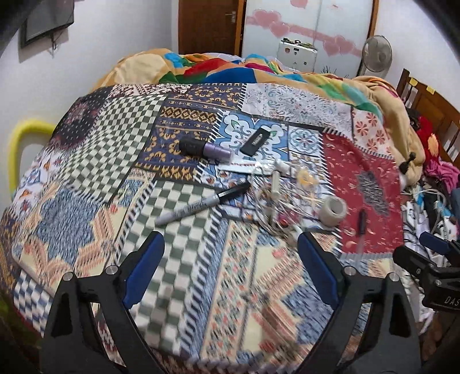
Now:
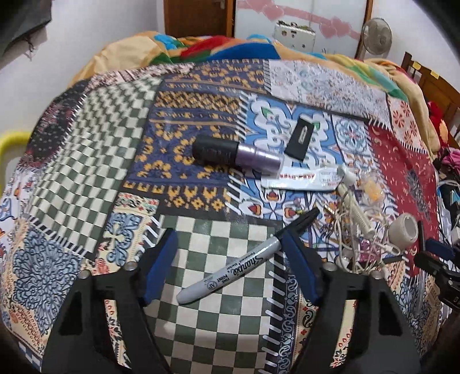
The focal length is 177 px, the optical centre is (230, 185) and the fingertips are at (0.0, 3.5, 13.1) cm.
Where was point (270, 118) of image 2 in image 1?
[236, 128]
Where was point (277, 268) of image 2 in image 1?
[216, 214]
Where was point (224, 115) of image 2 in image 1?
[204, 125]
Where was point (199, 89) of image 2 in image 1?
[190, 106]
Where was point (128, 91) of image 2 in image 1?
[142, 103]
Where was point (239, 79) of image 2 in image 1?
[219, 99]
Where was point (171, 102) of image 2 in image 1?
[171, 114]
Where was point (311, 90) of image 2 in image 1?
[274, 107]
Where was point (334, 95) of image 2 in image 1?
[293, 110]
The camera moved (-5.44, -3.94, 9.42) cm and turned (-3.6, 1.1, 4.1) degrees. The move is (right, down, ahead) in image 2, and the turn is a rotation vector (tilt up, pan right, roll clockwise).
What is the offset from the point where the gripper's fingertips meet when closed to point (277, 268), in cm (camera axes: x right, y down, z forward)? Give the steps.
Same point in image 1: (216, 214)
Lens distortion: too large to triangulate
Depth ≈ 11.8 cm
Right of the camera ≈ 3.5 cm
Down from the camera ≈ 6.2 cm
From the fingertips = (right, down, depth) - fingertips = (3.5, 6.2, 11.8) - (0.0, 3.5, 13.1) = (3.5, 2.7, -1.3) cm
Between the fingers? no
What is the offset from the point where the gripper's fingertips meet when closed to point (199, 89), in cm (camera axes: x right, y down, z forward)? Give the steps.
Same point in image 1: (190, 106)
Lens distortion: too large to triangulate
Depth ≈ 21.2 cm
Right of the camera ≈ -4.2 cm
Down from the camera ≈ -13.1 cm
From the fingertips = (right, down, depth) - fingertips = (-4.2, -13.1, 21.2) - (0.0, 3.5, 13.1) = (-4.2, -16.6, 8.1) cm
Between the fingers? no
